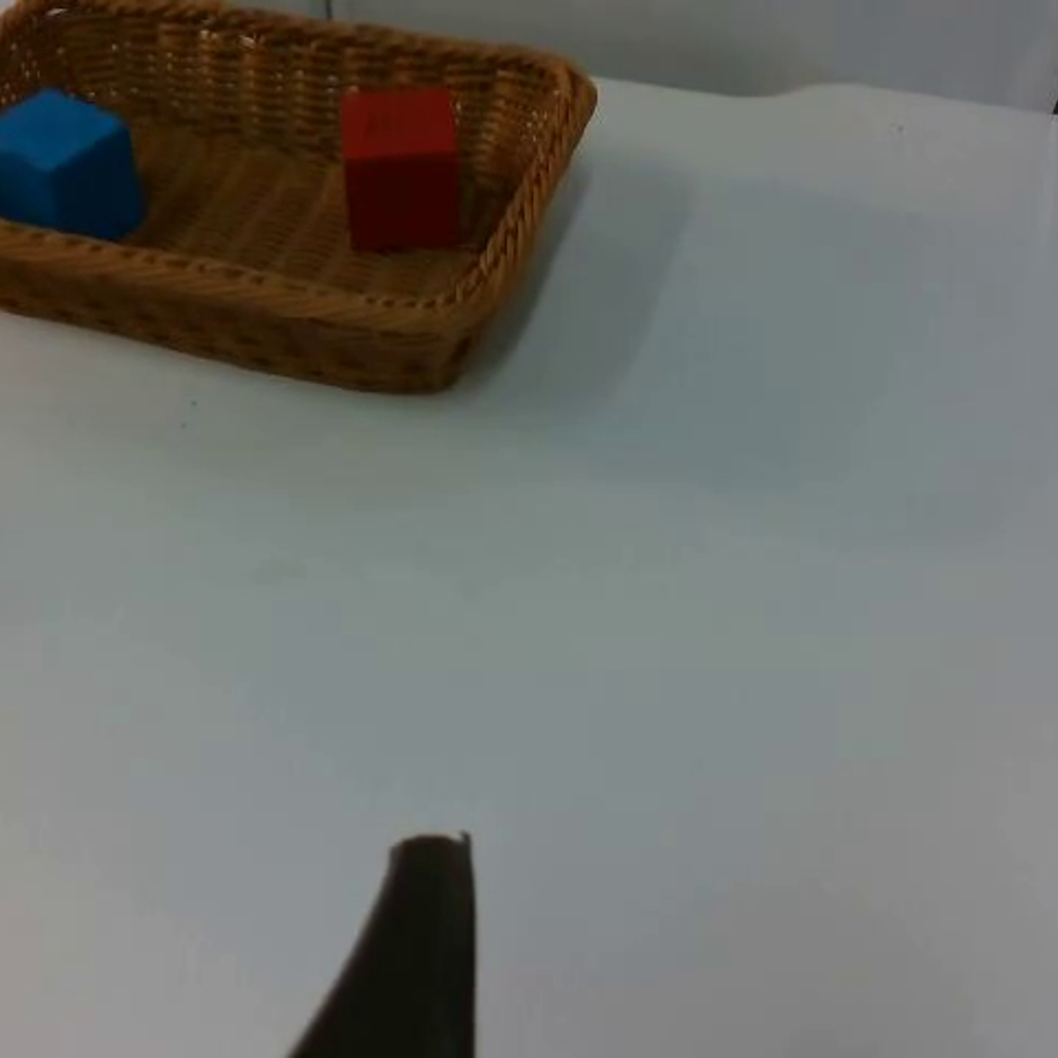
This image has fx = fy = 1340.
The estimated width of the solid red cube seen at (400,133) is 5 cm.
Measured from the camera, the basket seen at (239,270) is 52 cm away.
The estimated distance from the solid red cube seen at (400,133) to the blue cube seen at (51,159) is 15 cm.
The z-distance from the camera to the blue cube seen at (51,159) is 57 cm.
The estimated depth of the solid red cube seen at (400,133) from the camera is 58 cm.
